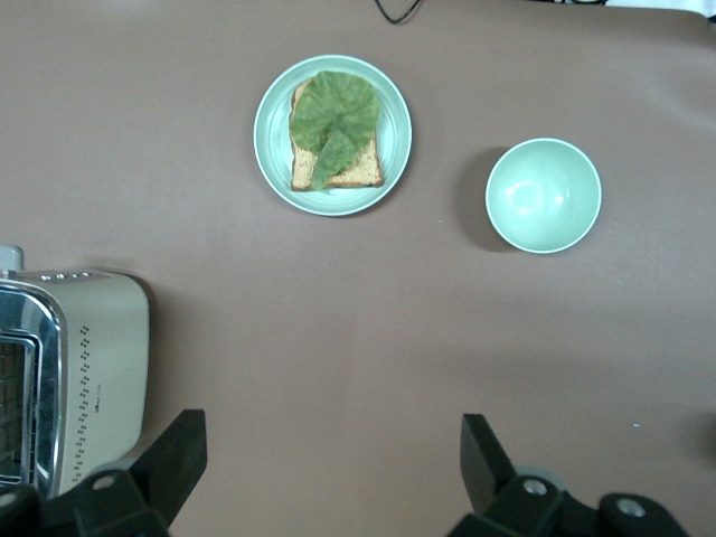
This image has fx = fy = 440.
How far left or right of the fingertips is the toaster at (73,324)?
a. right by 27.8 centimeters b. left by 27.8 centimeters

b. left by 27.8 centimeters

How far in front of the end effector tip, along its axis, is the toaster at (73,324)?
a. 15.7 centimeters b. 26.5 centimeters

b. 26.5 centimeters

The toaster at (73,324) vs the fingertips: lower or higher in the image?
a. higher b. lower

a. higher

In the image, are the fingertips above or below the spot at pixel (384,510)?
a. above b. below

a. above

